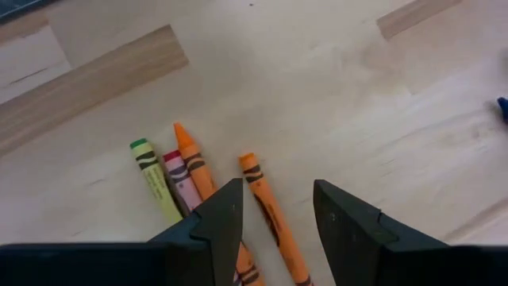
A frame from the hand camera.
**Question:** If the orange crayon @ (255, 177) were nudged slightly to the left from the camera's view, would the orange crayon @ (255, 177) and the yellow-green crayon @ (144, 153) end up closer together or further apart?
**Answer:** Closer together.

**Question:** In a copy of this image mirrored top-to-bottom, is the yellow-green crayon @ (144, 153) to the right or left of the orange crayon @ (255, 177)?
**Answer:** Left.

